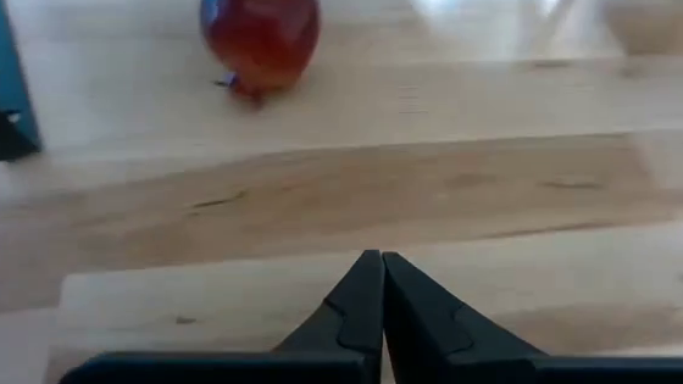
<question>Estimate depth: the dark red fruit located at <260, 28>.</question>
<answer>Approx. 14.3cm.</answer>
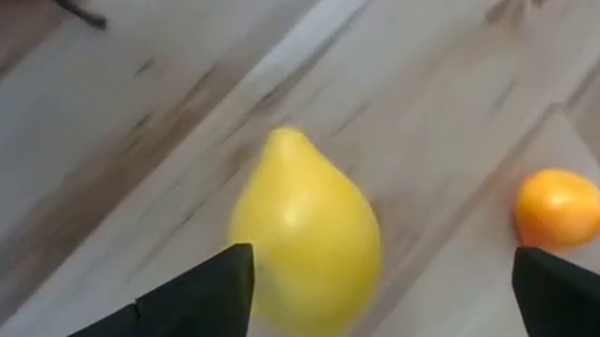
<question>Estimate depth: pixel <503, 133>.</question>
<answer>Approx. 17.0cm.</answer>
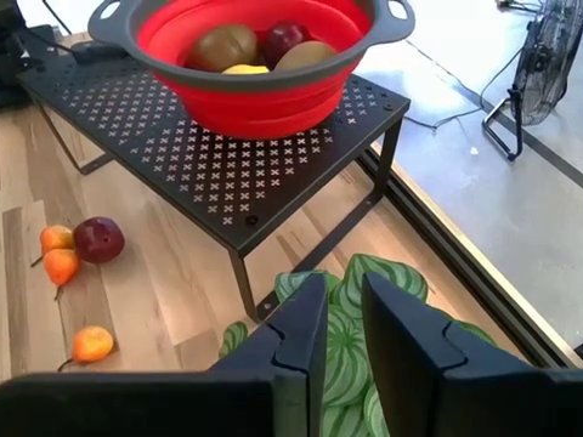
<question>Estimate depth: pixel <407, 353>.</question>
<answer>Approx. 7.0cm.</answer>
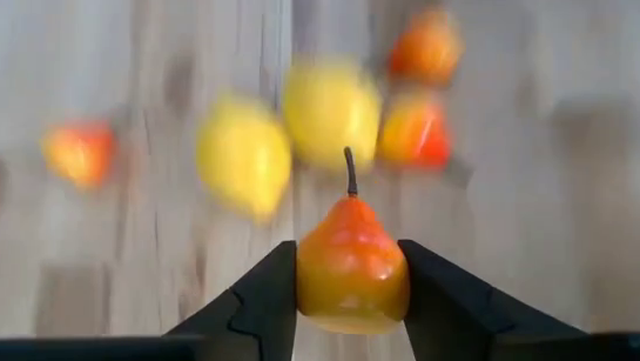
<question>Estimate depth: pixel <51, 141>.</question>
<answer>Approx. 18.1cm.</answer>
